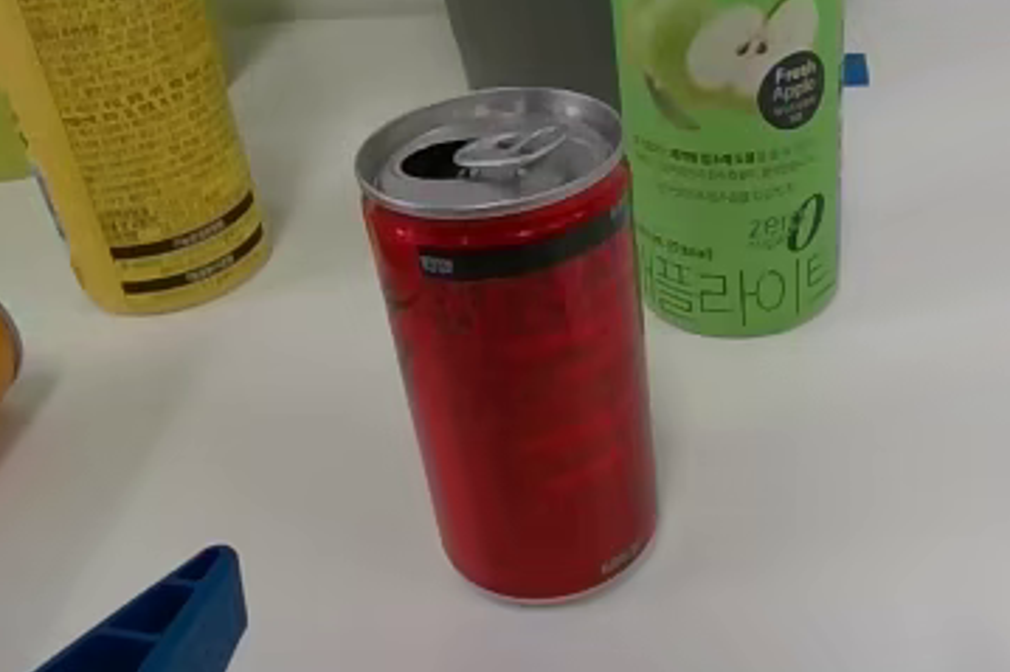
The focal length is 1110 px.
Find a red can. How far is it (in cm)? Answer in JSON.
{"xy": [513, 350], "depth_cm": 20.6}
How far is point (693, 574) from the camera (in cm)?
25.4
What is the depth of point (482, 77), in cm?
46.8
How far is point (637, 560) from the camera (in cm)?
25.9
